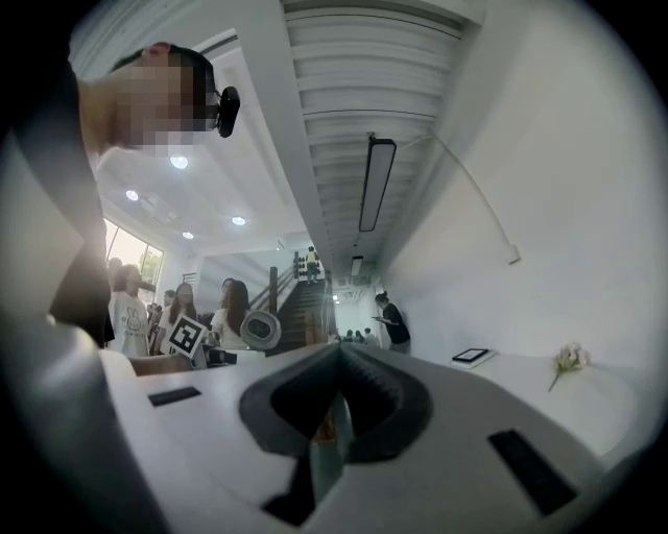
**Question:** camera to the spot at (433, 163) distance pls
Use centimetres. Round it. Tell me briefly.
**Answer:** The z-distance from the camera to the spot at (433, 163) is 119 centimetres.

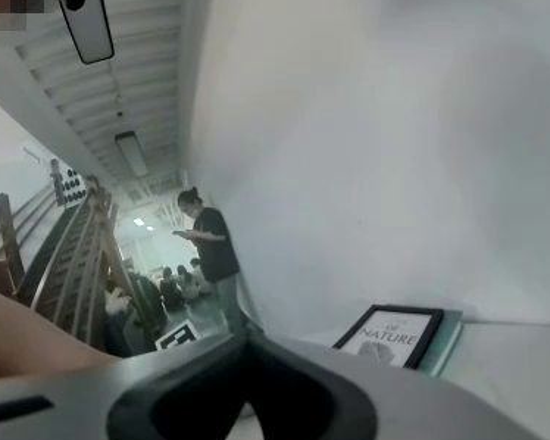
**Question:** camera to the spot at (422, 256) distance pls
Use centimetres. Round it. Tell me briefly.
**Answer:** The z-distance from the camera to the spot at (422, 256) is 42 centimetres.

